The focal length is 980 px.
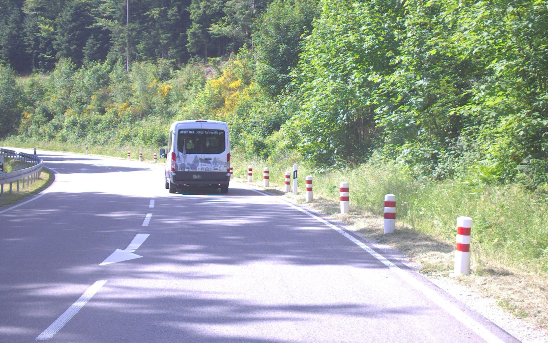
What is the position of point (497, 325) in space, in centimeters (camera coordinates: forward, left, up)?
(888, -204, -142)

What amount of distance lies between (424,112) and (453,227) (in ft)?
30.8

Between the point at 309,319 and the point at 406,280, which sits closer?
the point at 309,319

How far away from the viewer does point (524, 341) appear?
26.9 feet

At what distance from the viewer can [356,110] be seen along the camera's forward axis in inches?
1360

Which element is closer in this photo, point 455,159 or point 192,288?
point 192,288

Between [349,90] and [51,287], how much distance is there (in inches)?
867

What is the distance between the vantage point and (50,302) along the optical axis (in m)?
10.0

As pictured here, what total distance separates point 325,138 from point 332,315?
27033 mm

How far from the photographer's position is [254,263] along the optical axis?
1358 cm

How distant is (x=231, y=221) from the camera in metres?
21.0

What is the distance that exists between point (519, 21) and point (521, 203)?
19.7 feet

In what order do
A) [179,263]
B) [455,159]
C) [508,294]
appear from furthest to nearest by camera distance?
[455,159], [179,263], [508,294]

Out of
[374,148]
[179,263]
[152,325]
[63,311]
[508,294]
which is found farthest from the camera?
[374,148]

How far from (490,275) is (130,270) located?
179 inches

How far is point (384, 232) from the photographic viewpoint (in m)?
17.9

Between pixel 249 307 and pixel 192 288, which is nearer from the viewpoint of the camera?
pixel 249 307

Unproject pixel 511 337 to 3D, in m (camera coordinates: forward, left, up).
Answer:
(8.20, -2.01, -1.41)

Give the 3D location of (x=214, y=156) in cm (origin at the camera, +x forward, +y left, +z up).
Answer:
(3170, 186, 38)

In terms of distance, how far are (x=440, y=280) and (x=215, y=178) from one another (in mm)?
20253

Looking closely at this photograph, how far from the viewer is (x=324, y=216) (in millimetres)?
22676

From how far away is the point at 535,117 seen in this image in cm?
1923

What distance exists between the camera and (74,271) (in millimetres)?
12456
